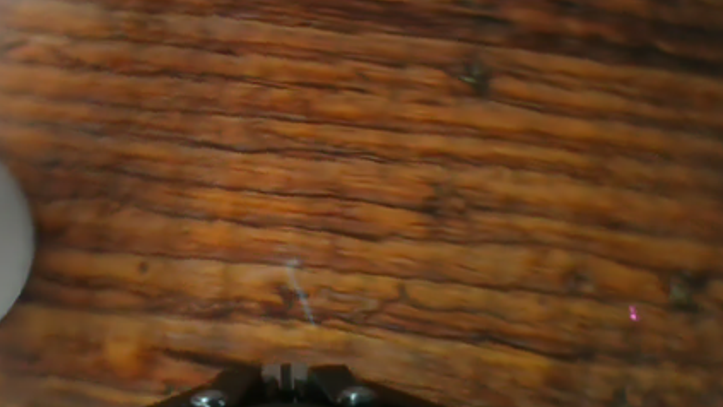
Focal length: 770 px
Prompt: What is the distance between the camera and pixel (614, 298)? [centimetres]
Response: 47.4 cm.

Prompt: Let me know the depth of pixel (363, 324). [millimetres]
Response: 469 mm.

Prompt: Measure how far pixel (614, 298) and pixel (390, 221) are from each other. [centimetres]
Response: 13.9 cm.

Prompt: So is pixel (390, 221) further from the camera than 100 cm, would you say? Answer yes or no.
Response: No.

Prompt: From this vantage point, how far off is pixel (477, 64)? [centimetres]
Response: 46.1 cm.

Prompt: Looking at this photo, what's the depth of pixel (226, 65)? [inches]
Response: 17.9 in.

